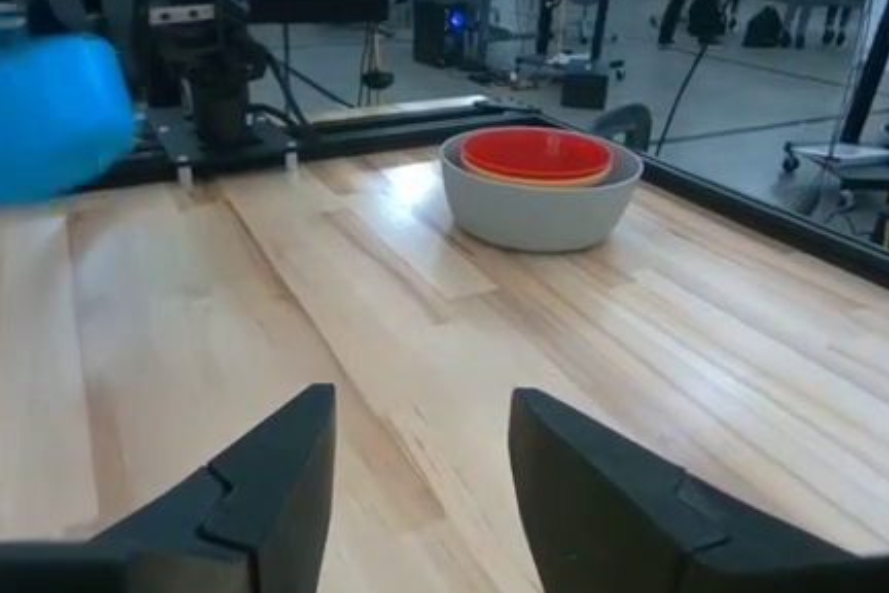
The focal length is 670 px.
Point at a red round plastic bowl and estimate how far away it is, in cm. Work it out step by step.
Location: (536, 155)
Edge pixels: (461, 155), (612, 155)
Span in pixels = 612 − 461 = 151 px
Physical span ≈ 12.1 cm
Distance from the camera = focal length × physical span ÷ span in pixels = 670 × 12.1 ÷ 151 = 53.7 cm
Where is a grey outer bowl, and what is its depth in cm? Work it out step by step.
Location: (531, 219)
Edge pixels: (446, 190), (631, 196)
Span in pixels = √((631 − 446)² + (196 − 190)²) = 185 px
Physical span ≈ 13.9 cm
Distance from the camera = focal length × physical span ÷ span in pixels = 670 × 13.9 ÷ 185 = 50.3 cm
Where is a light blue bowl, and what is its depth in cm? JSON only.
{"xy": [23, 118], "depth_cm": 33.8}
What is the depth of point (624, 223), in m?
0.570
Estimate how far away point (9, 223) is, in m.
0.560
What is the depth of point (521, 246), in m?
0.513
